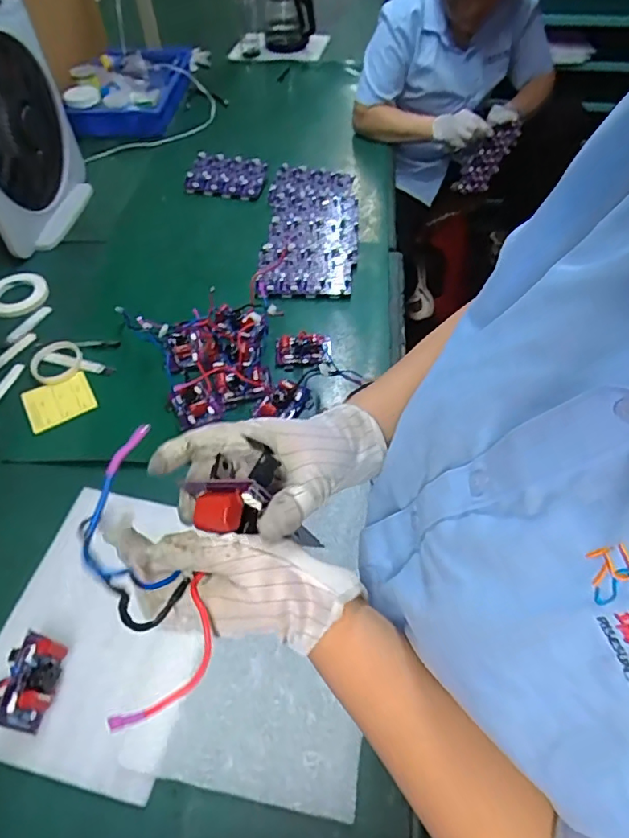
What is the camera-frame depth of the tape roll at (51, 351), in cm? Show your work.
Opposite edges: (30, 362), (82, 362)
Physical span parallel to the image plane: about 9.4 cm
Apparent span = 82 - 30 = 52 px
Focal length: about 530 px
Depth = focal length * physical span / apparent span = 530 * 9.4 / 52 = 95.8 cm
